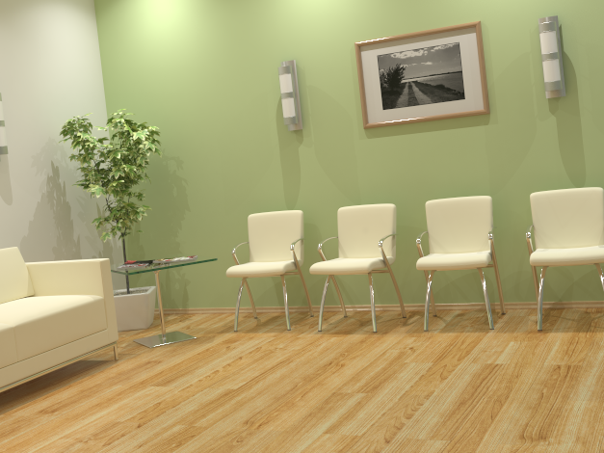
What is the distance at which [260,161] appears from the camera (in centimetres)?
732

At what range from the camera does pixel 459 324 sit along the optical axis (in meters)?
6.27

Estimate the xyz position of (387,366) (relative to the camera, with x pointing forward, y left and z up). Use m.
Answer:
(5.28, -0.51, -0.85)

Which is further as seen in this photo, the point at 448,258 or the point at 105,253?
the point at 105,253

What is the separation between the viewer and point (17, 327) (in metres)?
5.23

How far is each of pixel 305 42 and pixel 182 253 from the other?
6.68 ft

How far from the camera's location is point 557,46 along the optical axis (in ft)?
20.2

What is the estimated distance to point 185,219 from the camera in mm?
7697

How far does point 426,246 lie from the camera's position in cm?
684

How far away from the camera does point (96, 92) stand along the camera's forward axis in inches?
306

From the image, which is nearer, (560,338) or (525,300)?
(560,338)

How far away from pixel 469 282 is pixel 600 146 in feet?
4.58

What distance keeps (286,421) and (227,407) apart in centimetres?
48

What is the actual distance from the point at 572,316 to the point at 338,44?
2732 mm

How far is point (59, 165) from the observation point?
7.25 m

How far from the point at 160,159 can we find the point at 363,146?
196 centimetres

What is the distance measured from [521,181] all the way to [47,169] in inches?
151

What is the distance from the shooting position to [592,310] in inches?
248

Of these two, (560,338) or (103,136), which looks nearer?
(560,338)

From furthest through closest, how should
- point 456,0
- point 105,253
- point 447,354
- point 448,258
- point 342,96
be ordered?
point 105,253, point 342,96, point 456,0, point 448,258, point 447,354

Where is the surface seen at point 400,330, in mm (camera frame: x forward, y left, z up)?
(6270, -701, -741)

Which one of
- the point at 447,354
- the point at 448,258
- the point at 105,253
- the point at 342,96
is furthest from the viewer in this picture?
the point at 105,253

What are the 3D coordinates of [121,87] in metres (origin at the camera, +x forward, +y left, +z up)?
(7.80, 1.68, 1.29)
